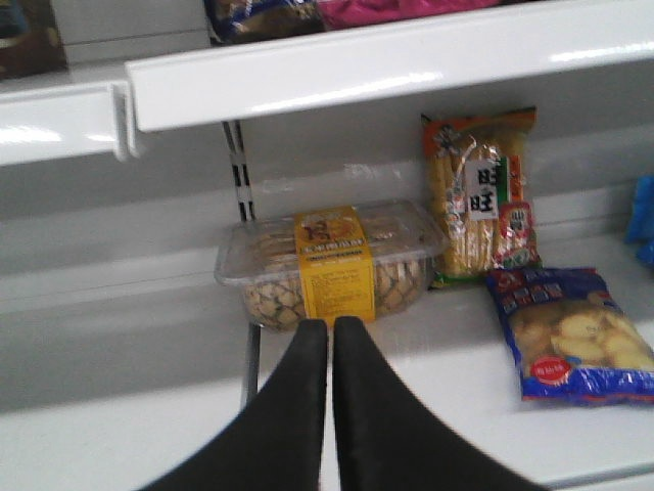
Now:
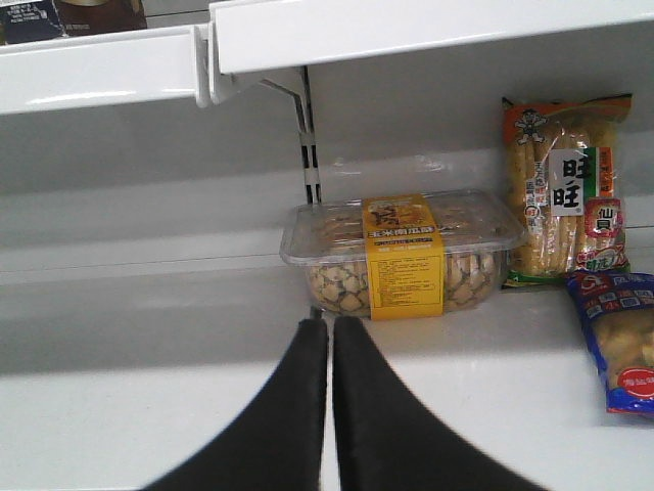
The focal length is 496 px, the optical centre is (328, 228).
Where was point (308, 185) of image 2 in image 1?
[241, 203]
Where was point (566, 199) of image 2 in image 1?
[482, 205]
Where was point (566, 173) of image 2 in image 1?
[481, 181]
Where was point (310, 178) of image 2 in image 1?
[242, 196]
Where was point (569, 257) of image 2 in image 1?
[487, 257]
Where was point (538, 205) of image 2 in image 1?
[457, 211]
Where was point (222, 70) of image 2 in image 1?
[141, 128]
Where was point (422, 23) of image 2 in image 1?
[325, 78]
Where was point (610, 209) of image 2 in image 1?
[521, 211]
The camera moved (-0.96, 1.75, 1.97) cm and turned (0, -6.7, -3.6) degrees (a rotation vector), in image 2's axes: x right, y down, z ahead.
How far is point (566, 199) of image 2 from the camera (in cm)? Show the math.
In image 1: (482, 205)
Lens distortion: small
Corrected for the turn = (482, 205) rotated by (0, 6.7, 3.6) degrees = (549, 216)
Parallax in x = 549 - 566 = -17 px
Pixels from centre = 549 - 328 = 221 px
Depth = (focal length × move right - pixels from centre × move ahead) / parallax = (496 × (-0.96) - 221 × 1.97) / (-17) = (-476.16 - 435.37) / (-17) = -911.53 / (-17) = 53.6 cm
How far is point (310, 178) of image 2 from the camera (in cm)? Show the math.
In image 1: (242, 196)
Lens distortion: small
Corrected for the turn = (242, 196) rotated by (0, 6.7, 3.6) degrees = (303, 193)
Parallax in y = 193 - 178 = 15 px
Pixels from centre = 193 - 228 = -35 px
Depth = (focal length × move down - pixels from centre × move ahead) / parallax = (496 × 1.75 - (-35) × 1.97) / 15 = (868 - (-68.95)) / 15 = 936.95 / 15 = 62.5 cm
